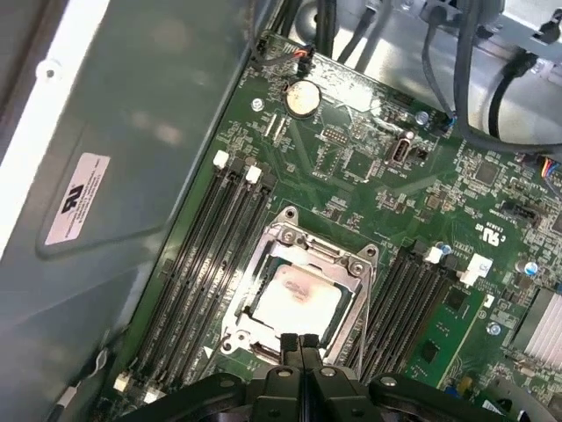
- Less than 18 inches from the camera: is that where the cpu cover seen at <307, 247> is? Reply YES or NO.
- YES
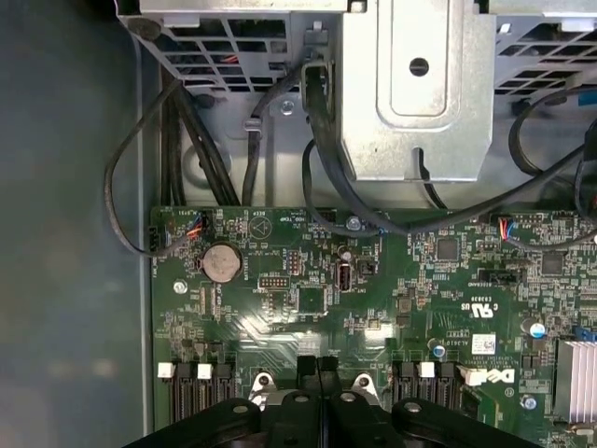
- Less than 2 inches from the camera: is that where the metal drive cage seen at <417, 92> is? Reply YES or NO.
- NO
